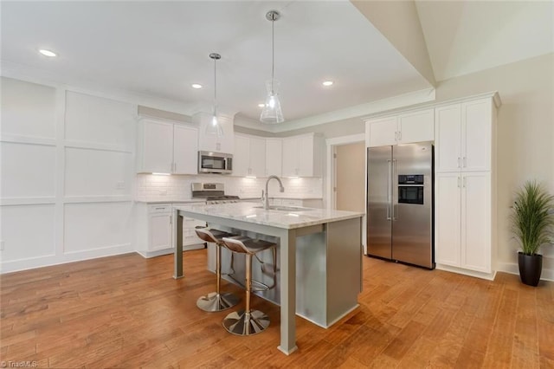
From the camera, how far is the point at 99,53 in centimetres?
312

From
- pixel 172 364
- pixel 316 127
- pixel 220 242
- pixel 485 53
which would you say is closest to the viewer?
pixel 172 364

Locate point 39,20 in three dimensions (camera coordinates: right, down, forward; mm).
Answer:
(-2339, -1615, 2521)

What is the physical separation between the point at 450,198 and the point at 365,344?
2.60 m

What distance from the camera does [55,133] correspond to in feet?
12.7

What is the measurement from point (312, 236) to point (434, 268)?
8.45ft

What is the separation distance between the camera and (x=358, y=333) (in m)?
2.12

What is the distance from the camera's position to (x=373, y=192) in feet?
14.2

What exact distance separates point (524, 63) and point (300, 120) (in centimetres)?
391

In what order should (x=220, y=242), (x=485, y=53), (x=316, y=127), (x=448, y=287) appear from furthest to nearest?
(x=316, y=127) → (x=485, y=53) → (x=448, y=287) → (x=220, y=242)

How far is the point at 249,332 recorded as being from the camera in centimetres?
213

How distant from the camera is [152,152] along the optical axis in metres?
4.52

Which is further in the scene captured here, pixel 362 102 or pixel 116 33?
pixel 362 102

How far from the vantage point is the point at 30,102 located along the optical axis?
368cm

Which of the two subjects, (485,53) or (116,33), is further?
(485,53)

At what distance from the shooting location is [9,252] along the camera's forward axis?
11.6ft

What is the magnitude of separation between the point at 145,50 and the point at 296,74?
1.93 m

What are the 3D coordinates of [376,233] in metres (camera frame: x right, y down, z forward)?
(1.66, 0.82, 4.29)

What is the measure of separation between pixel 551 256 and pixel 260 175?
5.04 m

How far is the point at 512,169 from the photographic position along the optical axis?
11.7 feet

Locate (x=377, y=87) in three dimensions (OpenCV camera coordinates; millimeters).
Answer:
(1604, -1549, 4074)

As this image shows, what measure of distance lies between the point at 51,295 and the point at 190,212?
1.69 metres
